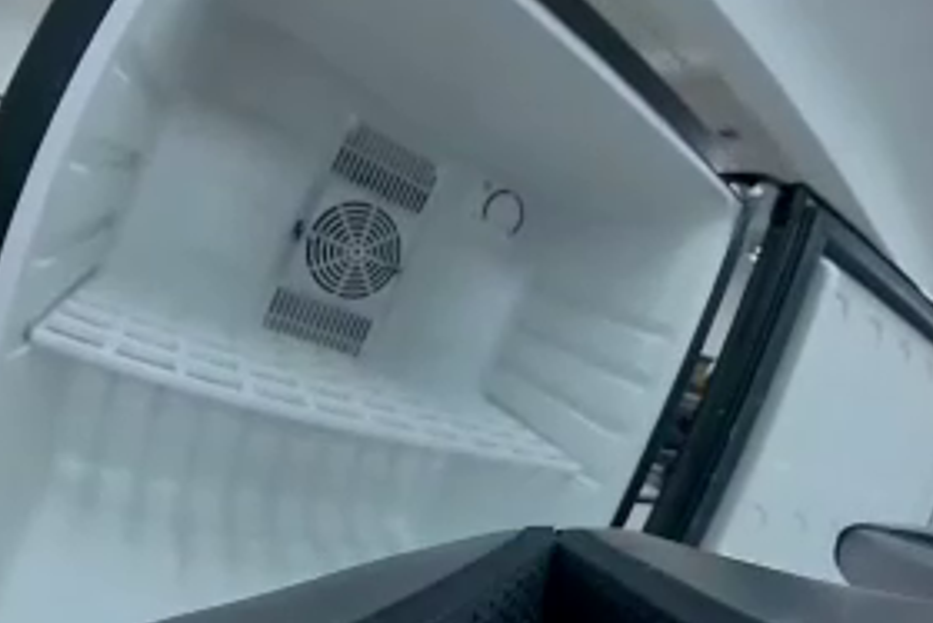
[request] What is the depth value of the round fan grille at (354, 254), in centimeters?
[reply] 40 centimeters
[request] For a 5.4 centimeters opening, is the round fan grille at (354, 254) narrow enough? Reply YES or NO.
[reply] NO
